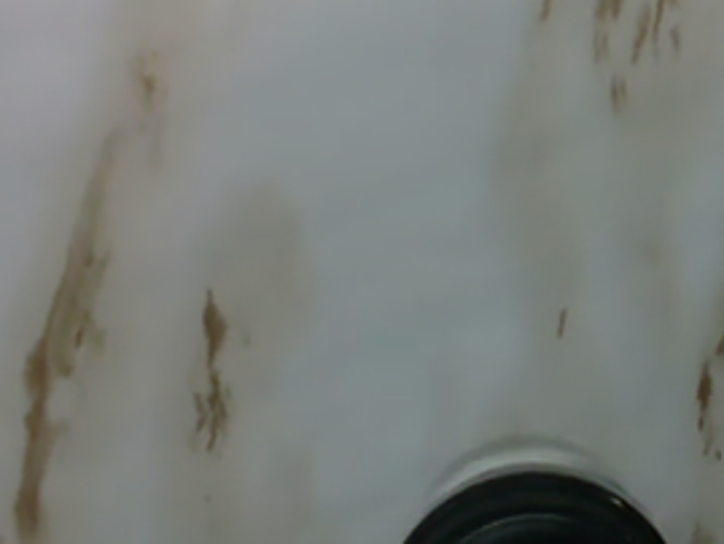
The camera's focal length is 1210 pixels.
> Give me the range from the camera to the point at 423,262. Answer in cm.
36.3 cm
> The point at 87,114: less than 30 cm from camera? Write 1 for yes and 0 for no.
0
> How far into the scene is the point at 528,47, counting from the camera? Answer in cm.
36.3 cm
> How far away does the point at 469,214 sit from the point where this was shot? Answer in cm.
36.2 cm
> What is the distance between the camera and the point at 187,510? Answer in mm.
365 mm
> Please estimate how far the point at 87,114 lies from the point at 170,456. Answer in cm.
10.3 cm
